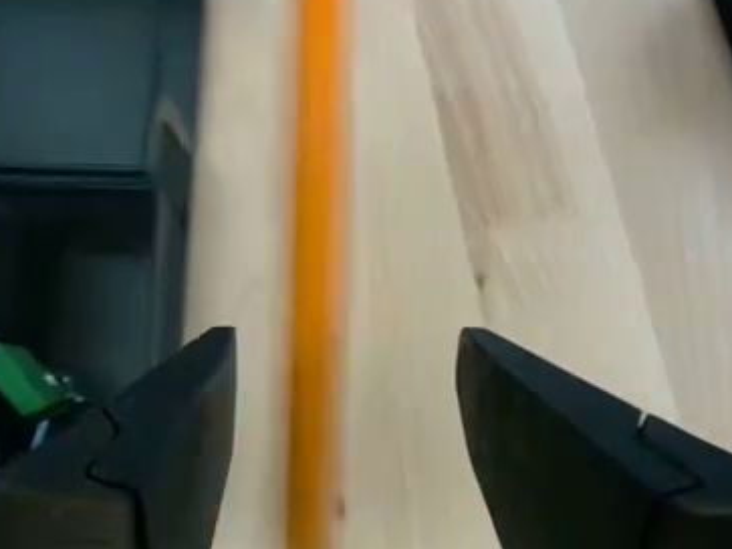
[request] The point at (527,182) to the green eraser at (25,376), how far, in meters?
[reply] 0.155
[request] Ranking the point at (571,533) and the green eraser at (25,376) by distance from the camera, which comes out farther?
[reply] green eraser at (25,376)
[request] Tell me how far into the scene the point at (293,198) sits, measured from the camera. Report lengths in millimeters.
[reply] 198
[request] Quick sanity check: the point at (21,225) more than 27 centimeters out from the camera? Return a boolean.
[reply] false
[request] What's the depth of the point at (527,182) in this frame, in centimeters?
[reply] 20.6
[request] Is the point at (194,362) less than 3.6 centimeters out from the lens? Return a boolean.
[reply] false
